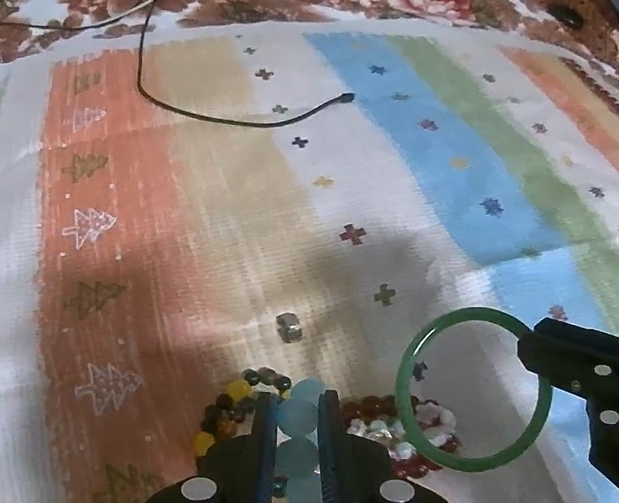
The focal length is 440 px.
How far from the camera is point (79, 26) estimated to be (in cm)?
49.9

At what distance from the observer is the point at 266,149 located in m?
0.383

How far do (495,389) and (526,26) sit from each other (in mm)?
795

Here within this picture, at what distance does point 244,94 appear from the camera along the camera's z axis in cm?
42.9

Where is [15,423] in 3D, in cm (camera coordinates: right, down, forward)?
(-17.6, 9.8, 20.6)

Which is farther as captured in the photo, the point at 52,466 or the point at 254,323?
the point at 254,323

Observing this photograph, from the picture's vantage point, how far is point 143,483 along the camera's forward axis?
7.99 inches

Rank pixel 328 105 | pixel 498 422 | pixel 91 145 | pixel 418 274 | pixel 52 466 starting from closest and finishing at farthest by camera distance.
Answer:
1. pixel 52 466
2. pixel 498 422
3. pixel 418 274
4. pixel 91 145
5. pixel 328 105

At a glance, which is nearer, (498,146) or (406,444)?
(406,444)

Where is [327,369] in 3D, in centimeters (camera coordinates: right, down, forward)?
(1.1, 7.3, 26.7)

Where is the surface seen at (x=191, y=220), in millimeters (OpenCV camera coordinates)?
(-88, -24, 323)

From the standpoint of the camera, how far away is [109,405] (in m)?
0.228

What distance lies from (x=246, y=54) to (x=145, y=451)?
434 millimetres

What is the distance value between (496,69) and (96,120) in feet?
1.809

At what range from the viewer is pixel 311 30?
553 mm

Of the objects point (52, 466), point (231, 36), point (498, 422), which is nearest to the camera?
point (52, 466)

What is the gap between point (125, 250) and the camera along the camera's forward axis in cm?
29.7

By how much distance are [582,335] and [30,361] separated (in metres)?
0.303

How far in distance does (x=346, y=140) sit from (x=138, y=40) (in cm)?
30.8

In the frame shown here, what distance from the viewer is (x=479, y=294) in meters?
0.316

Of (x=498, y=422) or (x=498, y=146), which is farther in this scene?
(x=498, y=146)

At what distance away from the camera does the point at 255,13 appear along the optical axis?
571 millimetres

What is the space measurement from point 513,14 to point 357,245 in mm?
746
